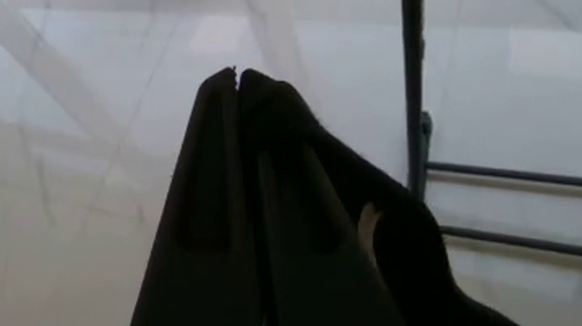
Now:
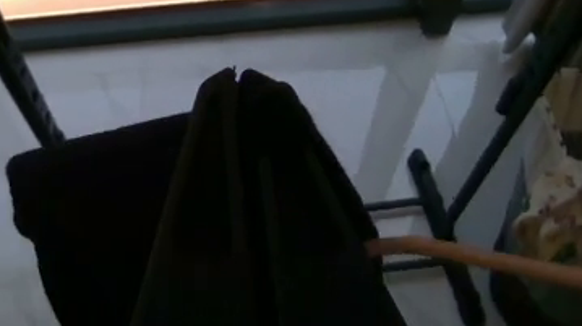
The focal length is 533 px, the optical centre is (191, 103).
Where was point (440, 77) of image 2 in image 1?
out of view
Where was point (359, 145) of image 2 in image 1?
out of view
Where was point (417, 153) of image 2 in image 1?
out of view
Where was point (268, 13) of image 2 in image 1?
out of view
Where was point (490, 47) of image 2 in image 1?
out of view
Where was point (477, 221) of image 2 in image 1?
out of view
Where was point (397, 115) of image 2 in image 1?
out of view
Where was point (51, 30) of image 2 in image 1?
out of view
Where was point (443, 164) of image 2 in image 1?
out of view
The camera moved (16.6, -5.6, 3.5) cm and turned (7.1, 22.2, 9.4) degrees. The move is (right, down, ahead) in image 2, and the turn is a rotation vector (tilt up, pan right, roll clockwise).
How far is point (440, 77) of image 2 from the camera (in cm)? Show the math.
Same point in image 1: out of view, so can't triangulate
Depth ≈ 112.6 cm
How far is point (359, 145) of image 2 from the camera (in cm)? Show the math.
Same point in image 1: out of view, so can't triangulate
Depth ≈ 106.3 cm
